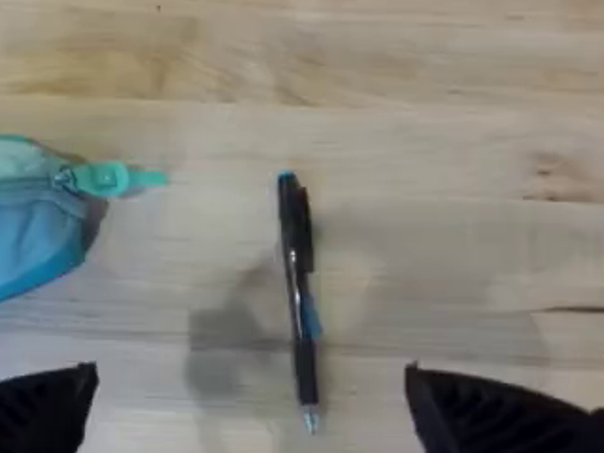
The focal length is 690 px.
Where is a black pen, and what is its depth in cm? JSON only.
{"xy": [297, 299], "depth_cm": 38.6}
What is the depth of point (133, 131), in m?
0.390
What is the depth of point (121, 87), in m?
0.389
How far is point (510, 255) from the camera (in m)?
0.382
